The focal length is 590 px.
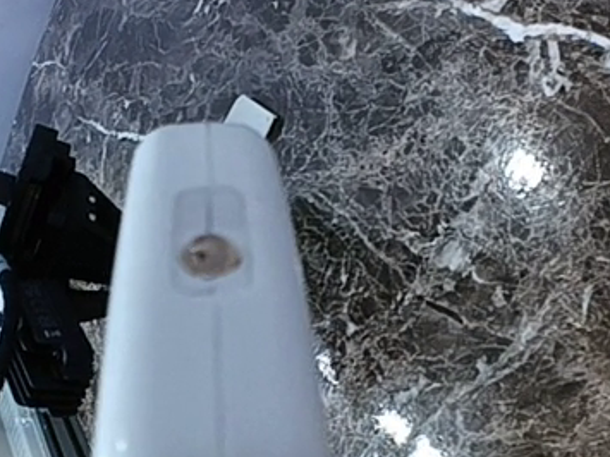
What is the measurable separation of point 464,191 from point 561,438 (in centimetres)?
8.9

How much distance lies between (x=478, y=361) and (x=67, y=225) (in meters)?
0.183

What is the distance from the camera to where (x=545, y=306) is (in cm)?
17.4

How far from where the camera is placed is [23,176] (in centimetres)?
23.3

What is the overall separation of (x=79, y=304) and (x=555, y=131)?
22.0 centimetres

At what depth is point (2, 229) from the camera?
23.7 cm

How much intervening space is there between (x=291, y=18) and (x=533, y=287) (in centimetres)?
19.0

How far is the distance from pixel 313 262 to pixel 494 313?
0.090 metres

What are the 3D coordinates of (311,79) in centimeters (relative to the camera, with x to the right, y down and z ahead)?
(0.4, -7.0, 27.5)

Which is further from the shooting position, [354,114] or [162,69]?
[162,69]

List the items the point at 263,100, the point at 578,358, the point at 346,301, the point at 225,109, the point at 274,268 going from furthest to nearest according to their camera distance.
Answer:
the point at 225,109
the point at 263,100
the point at 346,301
the point at 578,358
the point at 274,268

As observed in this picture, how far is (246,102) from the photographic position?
303mm

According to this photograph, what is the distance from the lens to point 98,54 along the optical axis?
501 mm

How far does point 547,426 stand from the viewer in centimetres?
16.4

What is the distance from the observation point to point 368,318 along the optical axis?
0.739 ft

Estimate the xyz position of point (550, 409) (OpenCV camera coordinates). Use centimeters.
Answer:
(7.7, 5.3, 16.5)

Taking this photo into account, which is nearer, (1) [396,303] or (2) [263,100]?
(1) [396,303]

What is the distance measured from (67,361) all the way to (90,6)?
48.0 cm

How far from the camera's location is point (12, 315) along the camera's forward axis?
197 mm

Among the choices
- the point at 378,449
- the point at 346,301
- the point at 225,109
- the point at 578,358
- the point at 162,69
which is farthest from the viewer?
the point at 162,69

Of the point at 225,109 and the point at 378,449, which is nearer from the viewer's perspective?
the point at 378,449

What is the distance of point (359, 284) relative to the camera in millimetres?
232

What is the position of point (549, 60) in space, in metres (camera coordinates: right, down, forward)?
(0.085, -0.057, 0.186)
